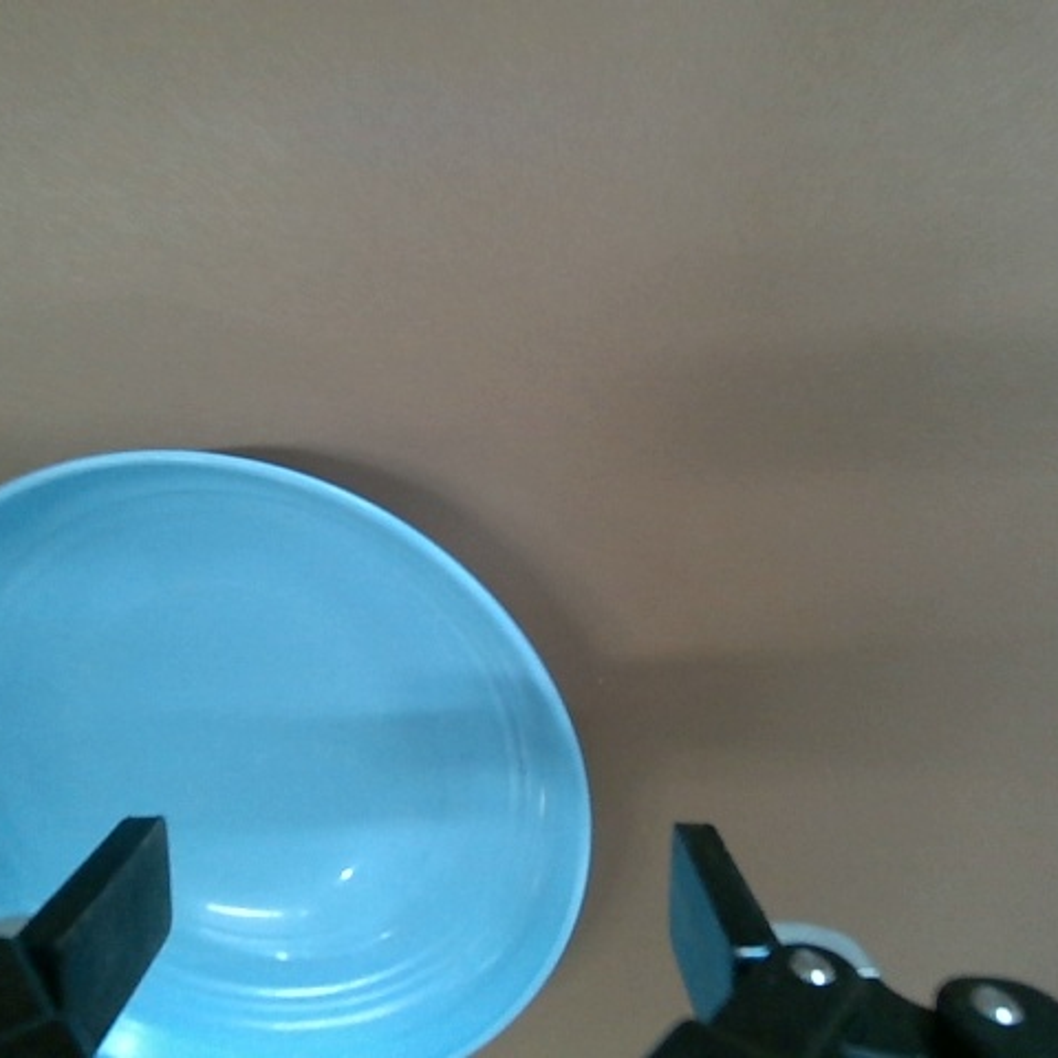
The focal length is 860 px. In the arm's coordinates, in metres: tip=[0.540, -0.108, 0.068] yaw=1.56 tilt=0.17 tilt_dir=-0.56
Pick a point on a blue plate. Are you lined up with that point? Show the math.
Blue plate: at (210, 644)
Going straight down, the gripper lands at: (460, 705)
Error right in the image ≈ -0.066 m
Error up in the image ≈ 0.013 m
Image right, in the arm's axes = (cos(yaw), sin(yaw)) = (cos(1.56), sin(1.56)) = (0.011, 1.000)
Image up, in the arm's axes = (-sin(yaw), cos(yaw)) = (-1.000, 0.011)
Move = error right * image right + error up * image up = -0.066 * (0.011, 1.000) + 0.013 * (-1.000, 0.011) = (-0.014, -0.066) m
Goal = tip + move = (0.540, -0.108) + (-0.014, -0.066) = (0.526, -0.174) m
Length of the move = sqrt((-0.014)^2 + (-0.066)^2) = 0.067 m
Lined up (within 0.02 m)? 0.067 >= 0.02, so no
